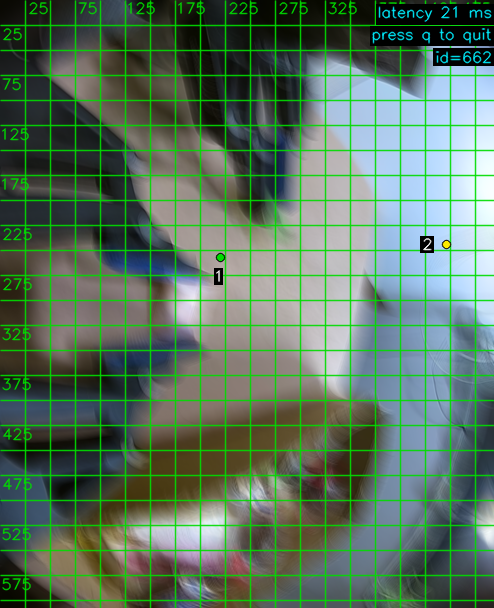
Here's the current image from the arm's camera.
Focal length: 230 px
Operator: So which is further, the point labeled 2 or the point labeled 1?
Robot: point labeled 2
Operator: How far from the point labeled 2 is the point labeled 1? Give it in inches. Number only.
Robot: 19.0
